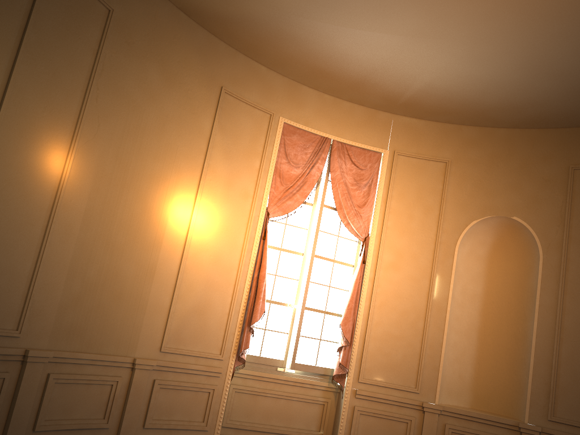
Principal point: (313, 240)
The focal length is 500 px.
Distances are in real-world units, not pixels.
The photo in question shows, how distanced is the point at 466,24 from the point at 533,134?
7.05ft

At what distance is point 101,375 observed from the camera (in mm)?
4408

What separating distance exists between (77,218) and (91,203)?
0.18 m

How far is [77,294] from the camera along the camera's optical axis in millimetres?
4202

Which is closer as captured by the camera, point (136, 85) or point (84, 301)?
point (84, 301)

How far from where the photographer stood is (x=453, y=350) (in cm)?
597

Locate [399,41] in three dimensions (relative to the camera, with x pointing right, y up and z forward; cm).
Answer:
(83, 192, 483)

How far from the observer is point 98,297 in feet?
14.3

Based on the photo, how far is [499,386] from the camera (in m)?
5.86

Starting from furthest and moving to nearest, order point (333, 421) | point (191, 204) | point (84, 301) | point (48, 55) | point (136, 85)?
1. point (333, 421)
2. point (191, 204)
3. point (136, 85)
4. point (84, 301)
5. point (48, 55)

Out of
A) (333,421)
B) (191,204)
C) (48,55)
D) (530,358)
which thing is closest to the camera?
(48,55)

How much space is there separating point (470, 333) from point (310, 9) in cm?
407

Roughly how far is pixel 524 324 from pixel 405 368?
148 centimetres

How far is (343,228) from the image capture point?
5987 millimetres

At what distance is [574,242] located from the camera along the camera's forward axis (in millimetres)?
5524

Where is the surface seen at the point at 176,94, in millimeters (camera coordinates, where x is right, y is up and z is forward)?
(-1354, 1449, 4971)

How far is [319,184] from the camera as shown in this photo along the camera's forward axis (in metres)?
5.96

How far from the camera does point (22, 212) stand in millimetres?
3711

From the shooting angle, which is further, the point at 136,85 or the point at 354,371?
the point at 354,371

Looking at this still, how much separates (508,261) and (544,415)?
1.83 m

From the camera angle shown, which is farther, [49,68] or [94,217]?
[94,217]

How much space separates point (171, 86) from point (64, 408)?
307 centimetres

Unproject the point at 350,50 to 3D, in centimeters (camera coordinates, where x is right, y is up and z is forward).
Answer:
(39, 194, 514)
